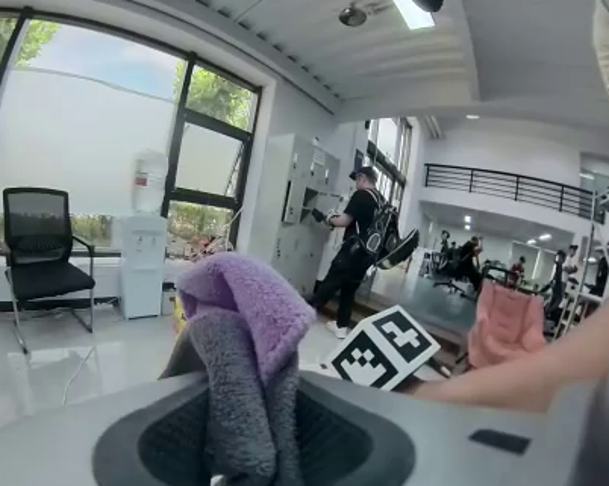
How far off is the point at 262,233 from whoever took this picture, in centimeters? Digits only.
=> 246.5
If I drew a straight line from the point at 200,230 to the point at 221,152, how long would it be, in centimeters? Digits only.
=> 96.6
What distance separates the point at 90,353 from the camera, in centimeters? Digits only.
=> 90.2
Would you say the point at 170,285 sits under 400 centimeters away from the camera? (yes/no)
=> yes
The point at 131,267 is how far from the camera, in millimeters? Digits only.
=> 1374
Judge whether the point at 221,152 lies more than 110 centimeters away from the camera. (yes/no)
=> yes
